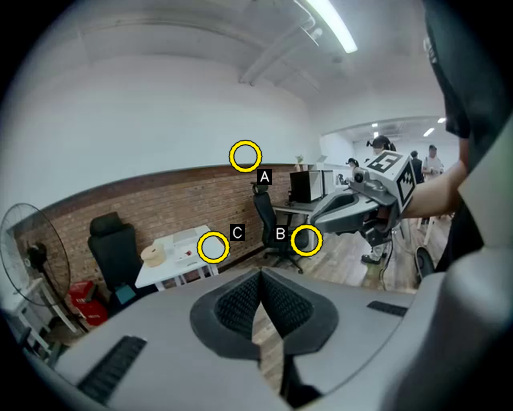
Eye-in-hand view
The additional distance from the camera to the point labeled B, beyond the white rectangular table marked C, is 55 cm.
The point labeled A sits 161 cm from the camera.
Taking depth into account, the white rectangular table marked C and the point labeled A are 127 cm apart.
